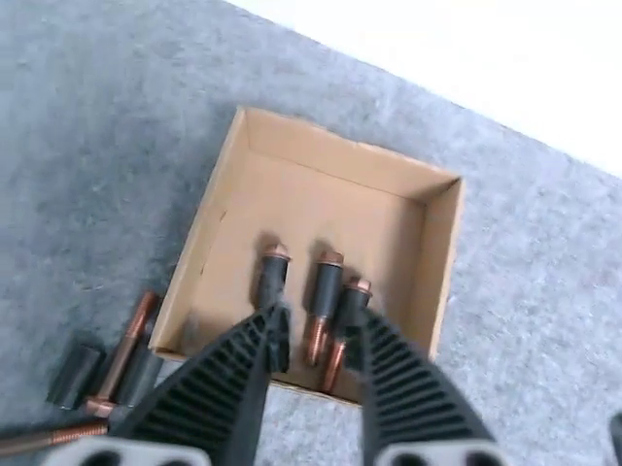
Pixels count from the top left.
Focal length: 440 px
distance camera the point at (146,412)
No need to be exact.

8 centimeters

How much distance lies between the point at (146,412) and the point at (539,187), point to point? No need to be exact.

35 centimeters

The point at (241,306) is how far from the camera? No need to be exact.

29 centimeters

Report the depth value at the point at (539,187). No need to be exact.

35 centimeters

